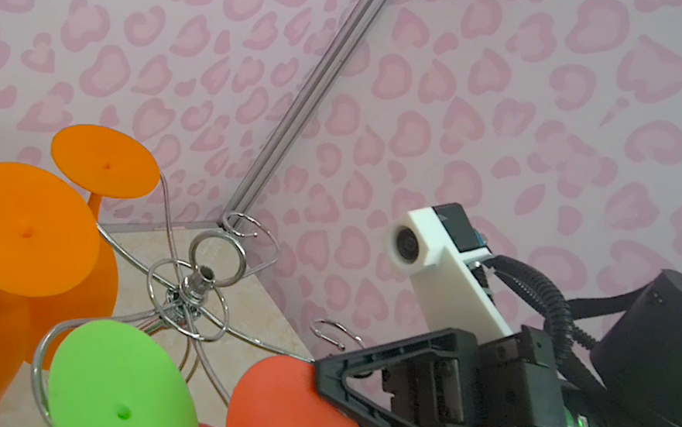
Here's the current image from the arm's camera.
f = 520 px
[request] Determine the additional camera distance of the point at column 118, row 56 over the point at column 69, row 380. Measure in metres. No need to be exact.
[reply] 0.44
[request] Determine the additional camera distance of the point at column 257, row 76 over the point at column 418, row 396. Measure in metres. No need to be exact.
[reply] 0.55
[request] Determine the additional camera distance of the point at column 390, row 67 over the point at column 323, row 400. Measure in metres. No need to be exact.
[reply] 0.65
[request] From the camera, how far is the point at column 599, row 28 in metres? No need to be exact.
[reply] 0.77
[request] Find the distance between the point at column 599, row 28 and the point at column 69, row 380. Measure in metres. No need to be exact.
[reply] 0.78
